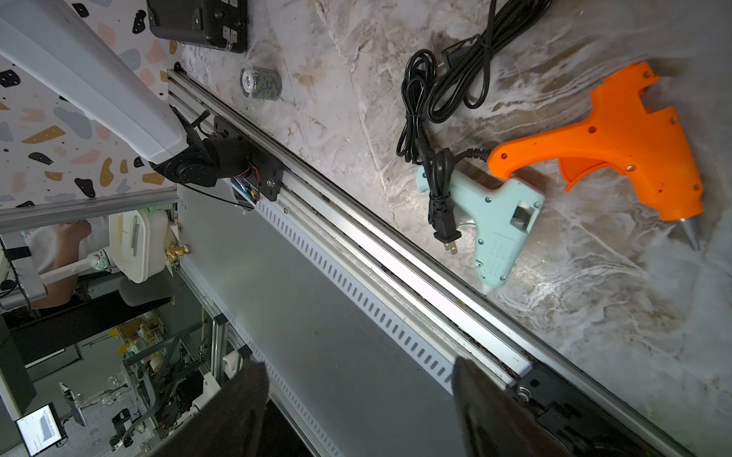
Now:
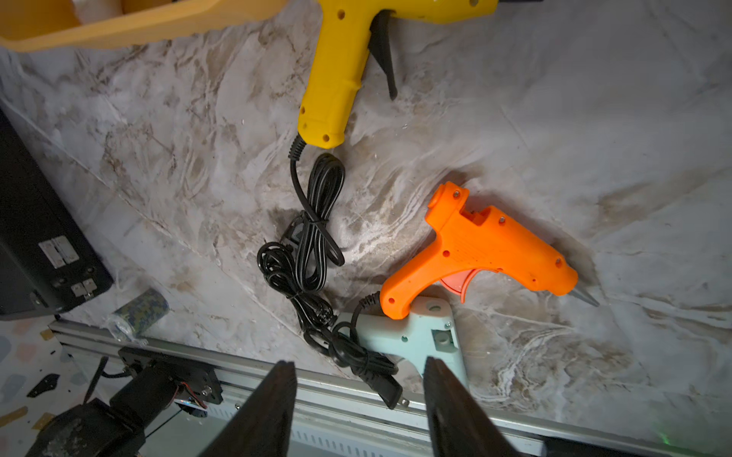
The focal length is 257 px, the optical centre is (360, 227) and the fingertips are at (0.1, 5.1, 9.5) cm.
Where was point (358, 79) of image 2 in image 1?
out of view
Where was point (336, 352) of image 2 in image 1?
[437, 164]
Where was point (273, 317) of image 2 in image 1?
[367, 143]
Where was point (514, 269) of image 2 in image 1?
[647, 172]
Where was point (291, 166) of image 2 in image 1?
out of view
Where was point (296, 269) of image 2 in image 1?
[436, 89]
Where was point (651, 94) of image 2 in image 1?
out of view
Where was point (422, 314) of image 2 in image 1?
[521, 183]
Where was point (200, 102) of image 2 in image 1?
out of view
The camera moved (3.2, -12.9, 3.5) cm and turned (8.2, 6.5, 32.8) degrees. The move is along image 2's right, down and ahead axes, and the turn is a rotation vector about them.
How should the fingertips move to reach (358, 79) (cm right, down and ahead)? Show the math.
Same point in image 1: out of view, so can't triangulate
Depth by eye ~ 16.0 cm
Right of the camera ~ -0.1 cm
Down from the camera ~ -8.6 cm
From the fingertips = (right, down, depth) - fingertips = (-0.1, -8.6, 16.0) - (0.1, 5.1, 9.5) = (-0.2, -13.7, 6.5) cm
Between the fingers? no
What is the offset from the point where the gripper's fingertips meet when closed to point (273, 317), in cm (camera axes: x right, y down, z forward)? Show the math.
Same point in image 1: (367, 143)
Lens distortion: small, but non-square pixels can throw off triangulation
Depth by eye ~ 29.2 cm
Right of the camera ~ -9.9 cm
Down from the camera ~ 9.7 cm
From the fingertips = (right, down, depth) - fingertips = (-9.9, 9.7, 29.2) - (0.1, 5.1, 9.5) = (-10.0, 4.6, 19.7) cm
Between the fingers? no
